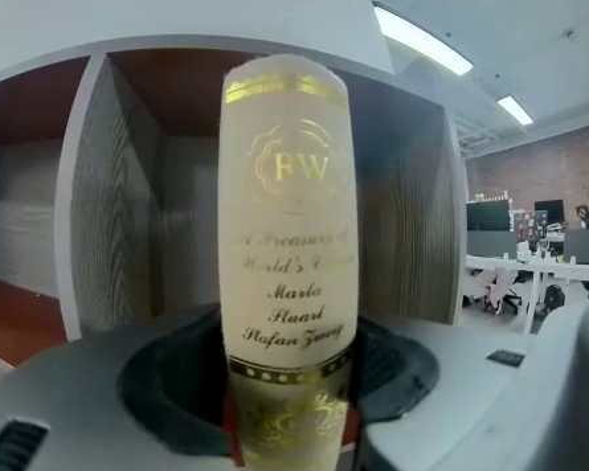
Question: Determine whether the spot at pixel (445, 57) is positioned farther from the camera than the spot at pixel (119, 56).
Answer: yes

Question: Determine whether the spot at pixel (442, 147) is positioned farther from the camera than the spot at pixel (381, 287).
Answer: no

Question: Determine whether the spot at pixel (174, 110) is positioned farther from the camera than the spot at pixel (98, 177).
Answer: yes

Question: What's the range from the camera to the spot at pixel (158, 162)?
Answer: 0.166 m

